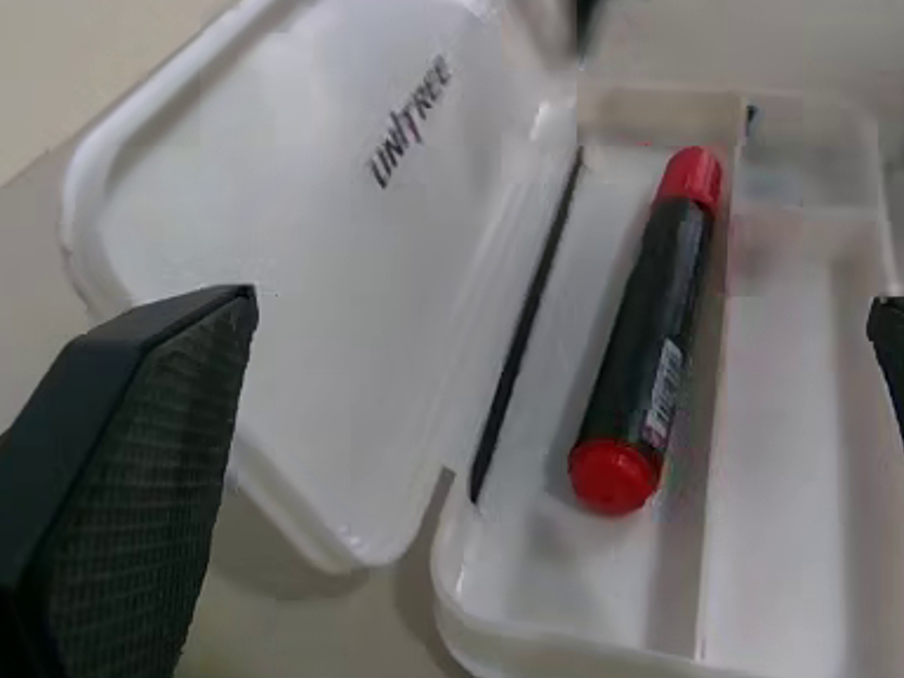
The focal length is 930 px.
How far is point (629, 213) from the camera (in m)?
0.258
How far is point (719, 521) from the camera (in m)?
0.175
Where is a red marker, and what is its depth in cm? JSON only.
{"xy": [634, 401], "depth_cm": 18.3}
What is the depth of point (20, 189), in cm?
29.3
